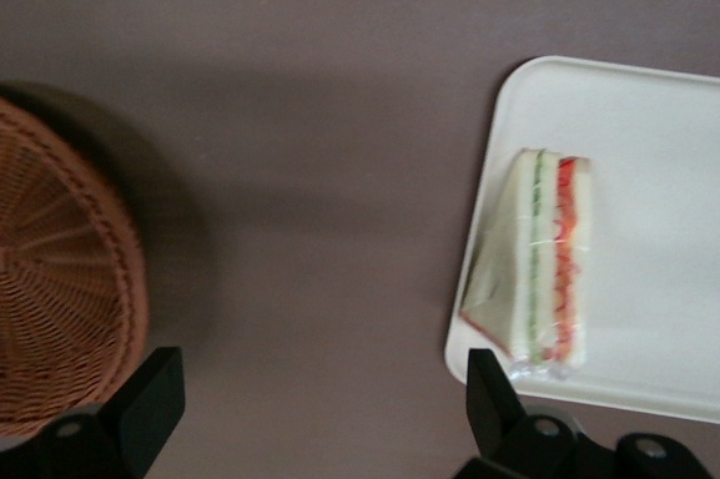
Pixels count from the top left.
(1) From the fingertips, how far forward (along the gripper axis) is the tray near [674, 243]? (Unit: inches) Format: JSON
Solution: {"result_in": 7.6}
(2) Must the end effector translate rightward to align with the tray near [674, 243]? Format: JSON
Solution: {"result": true}
